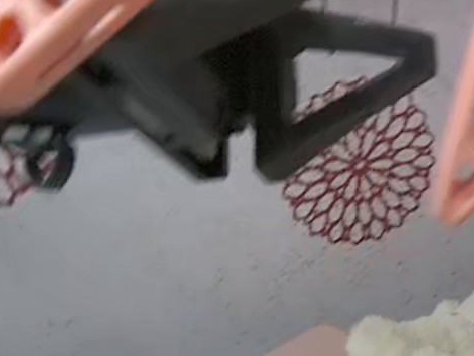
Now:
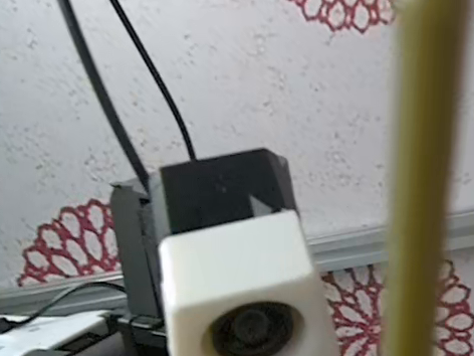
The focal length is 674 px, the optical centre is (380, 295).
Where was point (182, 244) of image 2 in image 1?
moved
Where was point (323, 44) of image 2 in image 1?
out of view
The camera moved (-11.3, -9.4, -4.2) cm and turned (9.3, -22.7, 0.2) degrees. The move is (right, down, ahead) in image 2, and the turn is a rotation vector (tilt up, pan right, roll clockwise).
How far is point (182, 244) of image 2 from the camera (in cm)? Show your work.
Match in image 1: it moved, so can't triangulate
Estimated depth ≈ 14.5 cm
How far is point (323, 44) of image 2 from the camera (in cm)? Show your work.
Match in image 1: out of view, so can't triangulate
Estimated depth ≈ 63.1 cm
